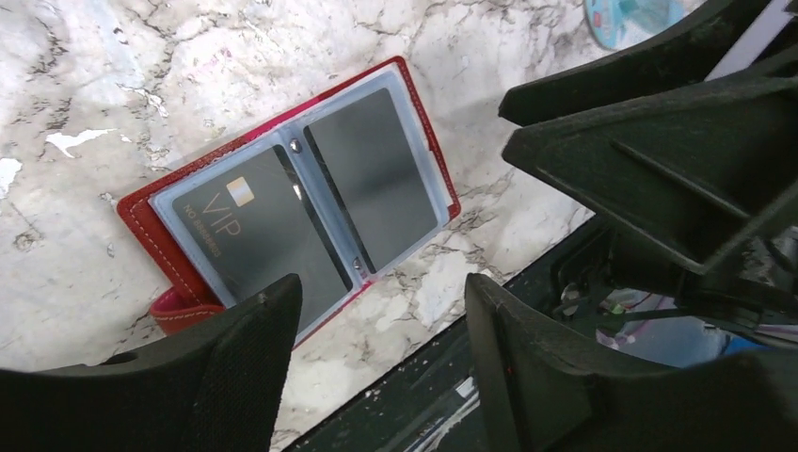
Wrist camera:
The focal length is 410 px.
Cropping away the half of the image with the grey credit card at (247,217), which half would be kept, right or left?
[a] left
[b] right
b
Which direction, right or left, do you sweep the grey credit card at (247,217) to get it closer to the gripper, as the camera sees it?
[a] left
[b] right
b
